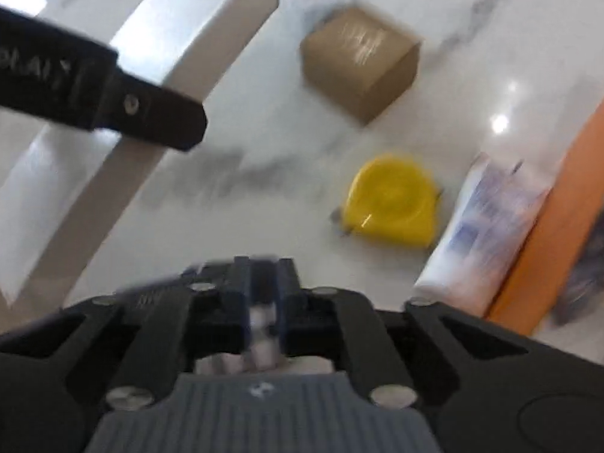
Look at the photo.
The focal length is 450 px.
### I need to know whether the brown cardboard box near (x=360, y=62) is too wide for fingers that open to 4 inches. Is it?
Nope.

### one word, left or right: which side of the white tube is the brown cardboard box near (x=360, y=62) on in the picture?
Left.

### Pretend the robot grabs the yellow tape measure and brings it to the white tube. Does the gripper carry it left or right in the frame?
Right.

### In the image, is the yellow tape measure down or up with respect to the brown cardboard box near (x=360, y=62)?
Down.

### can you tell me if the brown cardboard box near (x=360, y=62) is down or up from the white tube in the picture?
Up.

